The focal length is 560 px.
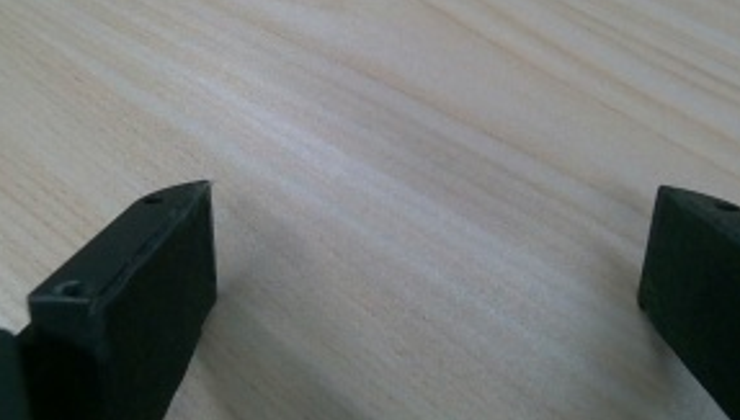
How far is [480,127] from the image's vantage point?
120 millimetres

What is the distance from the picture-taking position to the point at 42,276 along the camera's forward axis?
106 mm

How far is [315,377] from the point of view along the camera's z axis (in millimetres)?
99

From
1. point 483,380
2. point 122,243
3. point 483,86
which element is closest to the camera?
point 122,243

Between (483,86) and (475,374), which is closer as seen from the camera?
(475,374)

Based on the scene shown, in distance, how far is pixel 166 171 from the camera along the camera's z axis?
0.380 feet

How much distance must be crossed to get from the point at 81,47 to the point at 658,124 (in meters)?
0.13

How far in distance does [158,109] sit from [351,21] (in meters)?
0.05

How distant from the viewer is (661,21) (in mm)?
133

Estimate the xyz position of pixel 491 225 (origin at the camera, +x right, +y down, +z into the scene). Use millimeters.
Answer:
(24, 3, 111)

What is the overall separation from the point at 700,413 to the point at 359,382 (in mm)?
58

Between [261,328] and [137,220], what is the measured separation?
37 mm

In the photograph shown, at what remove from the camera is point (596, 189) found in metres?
0.11

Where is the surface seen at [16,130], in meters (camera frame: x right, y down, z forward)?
(-0.077, -0.017, 0.120)

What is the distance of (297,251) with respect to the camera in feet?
0.36

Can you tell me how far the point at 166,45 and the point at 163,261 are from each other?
79mm

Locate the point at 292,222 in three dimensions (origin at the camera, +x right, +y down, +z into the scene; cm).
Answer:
(-1.5, 0.2, 11.1)

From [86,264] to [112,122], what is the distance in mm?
68

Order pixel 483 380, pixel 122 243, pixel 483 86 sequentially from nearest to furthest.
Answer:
1. pixel 122 243
2. pixel 483 380
3. pixel 483 86

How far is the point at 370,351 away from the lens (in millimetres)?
101

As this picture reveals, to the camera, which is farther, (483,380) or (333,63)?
(333,63)

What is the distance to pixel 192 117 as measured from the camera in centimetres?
12.2

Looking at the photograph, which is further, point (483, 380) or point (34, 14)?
point (34, 14)
